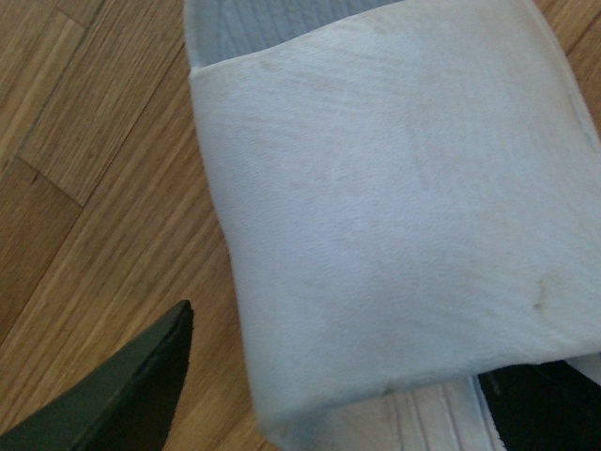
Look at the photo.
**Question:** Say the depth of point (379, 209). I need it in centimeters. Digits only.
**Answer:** 7.6

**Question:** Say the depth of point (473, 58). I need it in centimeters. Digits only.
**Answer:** 8.8

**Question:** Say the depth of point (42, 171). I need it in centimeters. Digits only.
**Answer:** 14.2

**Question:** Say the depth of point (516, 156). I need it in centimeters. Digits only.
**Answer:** 8.0

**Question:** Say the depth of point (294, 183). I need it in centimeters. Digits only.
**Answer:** 8.2

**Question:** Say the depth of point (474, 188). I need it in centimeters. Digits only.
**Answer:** 7.6

